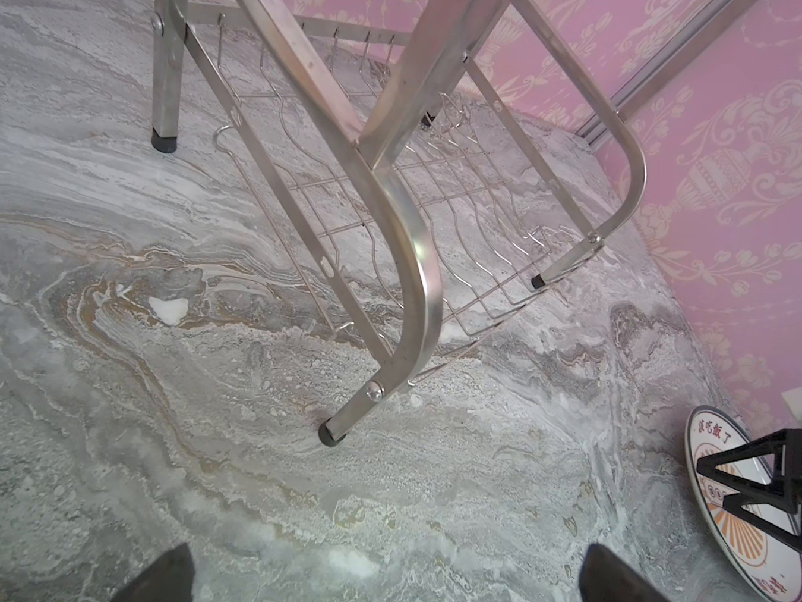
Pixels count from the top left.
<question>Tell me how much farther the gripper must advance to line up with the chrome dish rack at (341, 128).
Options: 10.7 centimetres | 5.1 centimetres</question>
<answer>10.7 centimetres</answer>
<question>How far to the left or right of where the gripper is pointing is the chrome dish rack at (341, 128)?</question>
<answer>Left: 1.7 centimetres.</answer>
